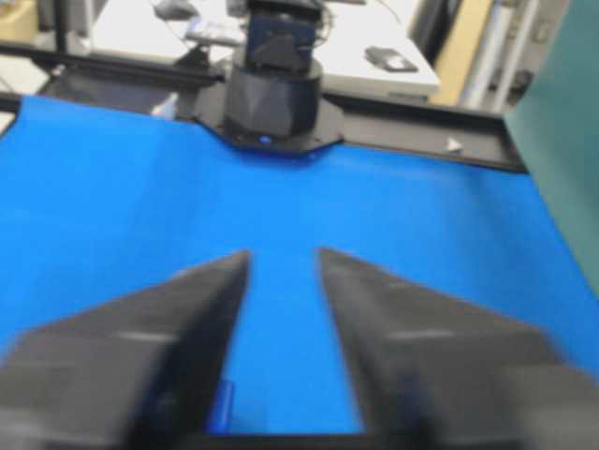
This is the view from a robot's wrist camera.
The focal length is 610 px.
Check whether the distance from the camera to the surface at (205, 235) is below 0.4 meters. No
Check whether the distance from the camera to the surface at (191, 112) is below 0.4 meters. No
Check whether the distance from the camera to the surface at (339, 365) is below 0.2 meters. No
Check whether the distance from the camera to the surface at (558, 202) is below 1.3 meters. Yes
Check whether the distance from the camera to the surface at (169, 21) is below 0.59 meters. No
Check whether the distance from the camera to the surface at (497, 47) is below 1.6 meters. No
